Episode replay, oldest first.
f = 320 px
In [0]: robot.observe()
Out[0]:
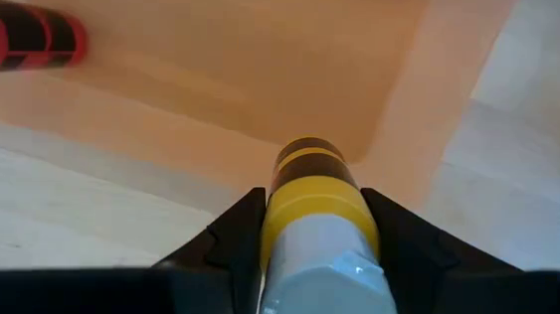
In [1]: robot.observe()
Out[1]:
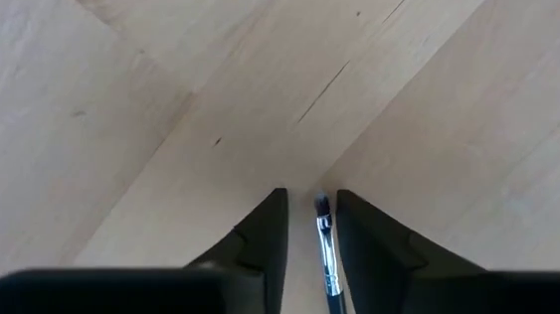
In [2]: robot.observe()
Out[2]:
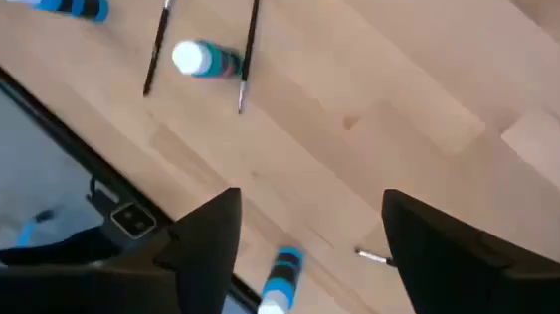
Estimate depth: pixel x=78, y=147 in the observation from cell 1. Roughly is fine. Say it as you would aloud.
ten centimetres

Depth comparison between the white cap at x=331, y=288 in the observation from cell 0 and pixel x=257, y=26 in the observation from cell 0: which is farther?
pixel x=257, y=26 in the observation from cell 0

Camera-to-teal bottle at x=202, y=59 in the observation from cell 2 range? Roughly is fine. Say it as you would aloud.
twenty-six centimetres

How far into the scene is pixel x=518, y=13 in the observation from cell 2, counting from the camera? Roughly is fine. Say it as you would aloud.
twenty-nine centimetres

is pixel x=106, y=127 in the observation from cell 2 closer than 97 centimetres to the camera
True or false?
true

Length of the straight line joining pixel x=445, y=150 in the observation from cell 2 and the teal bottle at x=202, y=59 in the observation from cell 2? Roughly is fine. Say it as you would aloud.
twenty-six centimetres

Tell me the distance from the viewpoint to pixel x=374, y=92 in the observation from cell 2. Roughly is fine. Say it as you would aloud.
thirty-three centimetres

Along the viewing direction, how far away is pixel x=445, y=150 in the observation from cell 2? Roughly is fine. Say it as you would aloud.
thirty-three centimetres

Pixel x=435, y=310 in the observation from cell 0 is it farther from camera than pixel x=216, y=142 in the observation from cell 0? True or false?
false

